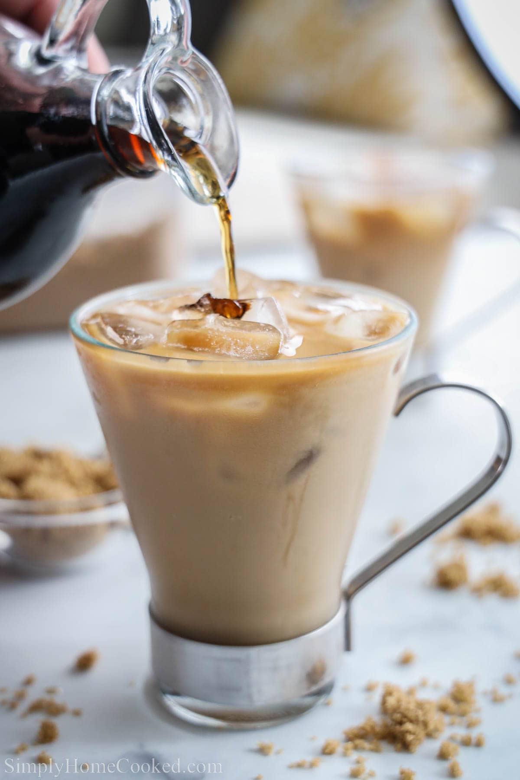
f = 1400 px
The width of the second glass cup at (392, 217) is 8.3 cm.
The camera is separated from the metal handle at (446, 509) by 37.2 cm.
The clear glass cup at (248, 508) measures 9.3 cm across.
